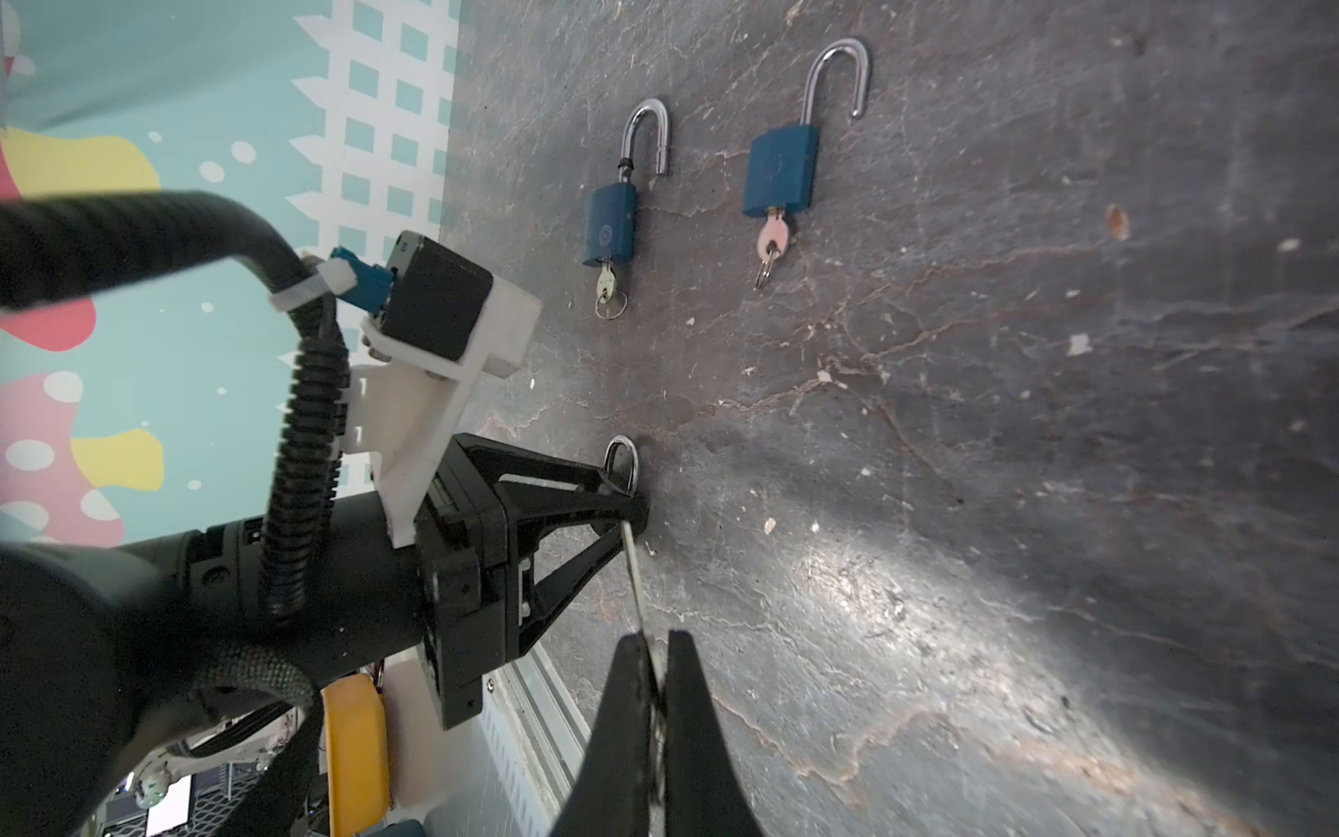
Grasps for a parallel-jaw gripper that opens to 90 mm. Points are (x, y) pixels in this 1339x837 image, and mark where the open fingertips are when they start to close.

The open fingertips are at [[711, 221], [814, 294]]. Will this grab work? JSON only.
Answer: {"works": false, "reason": "slips"}

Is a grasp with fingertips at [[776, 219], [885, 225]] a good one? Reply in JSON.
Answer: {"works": false, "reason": "finger_hits_object"}

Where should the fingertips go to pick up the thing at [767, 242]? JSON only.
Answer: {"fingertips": [[734, 211], [840, 193]]}

